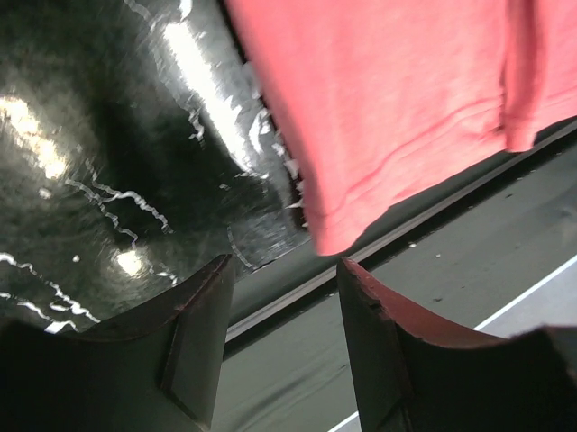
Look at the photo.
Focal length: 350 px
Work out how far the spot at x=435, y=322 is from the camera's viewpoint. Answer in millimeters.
80 millimeters
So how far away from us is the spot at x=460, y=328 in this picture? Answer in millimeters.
76 millimeters
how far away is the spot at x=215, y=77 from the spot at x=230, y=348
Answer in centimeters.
14.4 centimeters
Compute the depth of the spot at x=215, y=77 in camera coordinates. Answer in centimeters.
13.9 centimeters
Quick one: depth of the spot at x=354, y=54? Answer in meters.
0.154 meters
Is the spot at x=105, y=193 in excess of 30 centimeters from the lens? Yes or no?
no
